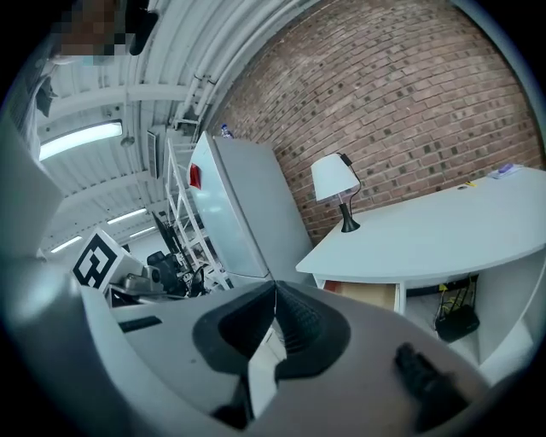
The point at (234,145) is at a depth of 74.1 centimetres.
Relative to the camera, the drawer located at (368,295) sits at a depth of 40.7 centimetres.
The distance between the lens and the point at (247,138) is 123.9 centimetres.
